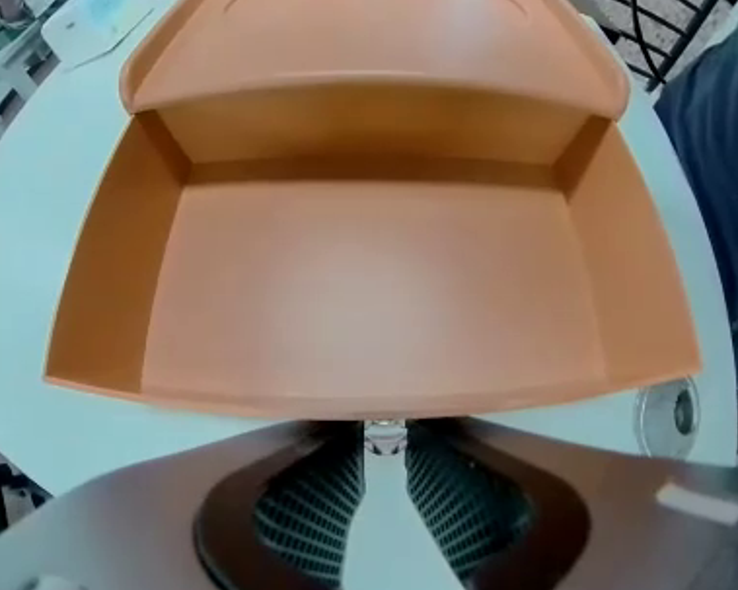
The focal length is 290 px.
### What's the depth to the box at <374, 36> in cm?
Approx. 12.6 cm.

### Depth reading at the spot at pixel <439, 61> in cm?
Approx. 12.1 cm.

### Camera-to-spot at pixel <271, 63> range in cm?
Approx. 12.4 cm.

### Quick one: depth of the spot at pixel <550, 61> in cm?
Approx. 12.1 cm.

